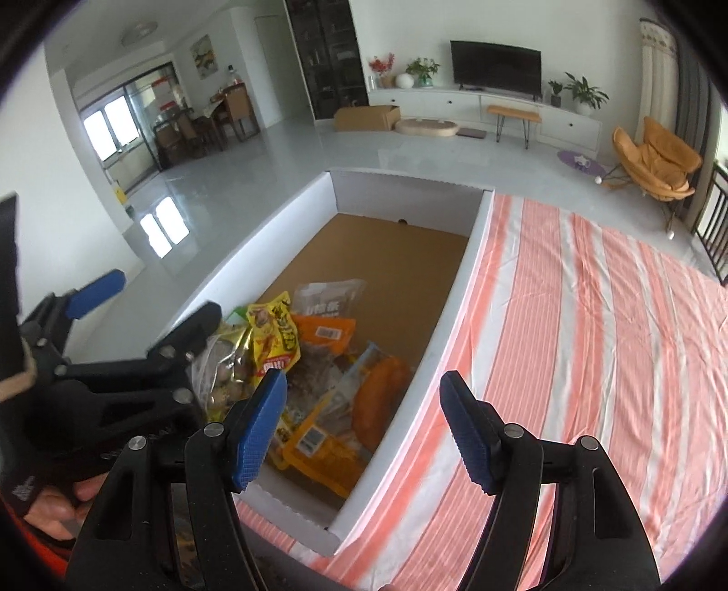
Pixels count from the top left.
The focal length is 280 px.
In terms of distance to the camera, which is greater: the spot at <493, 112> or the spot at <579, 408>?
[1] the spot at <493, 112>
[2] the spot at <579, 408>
[1] the spot at <493, 112>
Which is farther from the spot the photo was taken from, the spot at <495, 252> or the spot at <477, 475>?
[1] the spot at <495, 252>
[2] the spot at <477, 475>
[1] the spot at <495, 252>
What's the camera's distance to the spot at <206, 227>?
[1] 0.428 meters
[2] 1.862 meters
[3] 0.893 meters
[2] 1.862 meters
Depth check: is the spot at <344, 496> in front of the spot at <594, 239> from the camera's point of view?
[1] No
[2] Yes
[2] Yes
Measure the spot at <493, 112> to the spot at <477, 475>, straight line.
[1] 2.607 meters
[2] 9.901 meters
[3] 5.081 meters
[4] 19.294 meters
[1] 2.607 meters
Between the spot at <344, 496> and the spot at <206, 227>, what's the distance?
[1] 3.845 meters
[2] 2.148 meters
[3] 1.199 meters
[2] 2.148 meters
